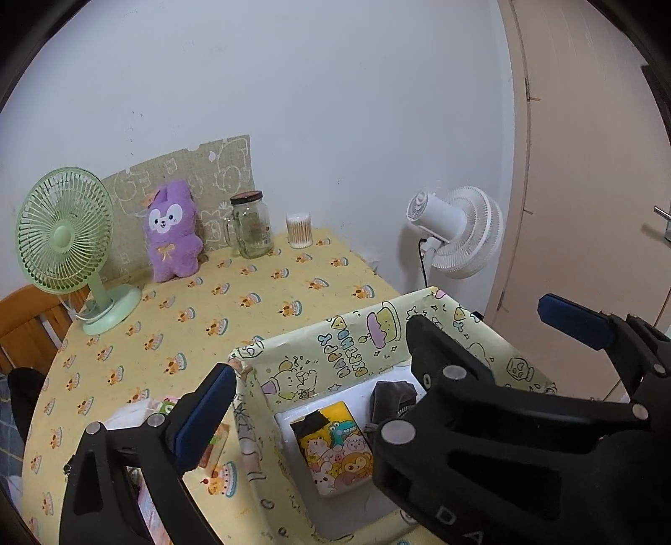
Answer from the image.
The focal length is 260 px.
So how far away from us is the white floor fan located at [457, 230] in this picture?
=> That's 0.653 meters.
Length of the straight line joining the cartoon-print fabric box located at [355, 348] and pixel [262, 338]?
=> approx 0.163 meters
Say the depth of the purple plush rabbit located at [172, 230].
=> The purple plush rabbit located at [172, 230] sits about 0.460 meters away.
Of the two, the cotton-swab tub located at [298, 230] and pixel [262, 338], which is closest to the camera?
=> Pixel [262, 338] is closer.
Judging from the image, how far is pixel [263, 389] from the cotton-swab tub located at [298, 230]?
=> About 0.424 meters apart.
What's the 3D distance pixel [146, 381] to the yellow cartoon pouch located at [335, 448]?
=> Somewhere around 0.272 meters.
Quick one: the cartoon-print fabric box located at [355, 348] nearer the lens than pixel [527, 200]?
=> yes
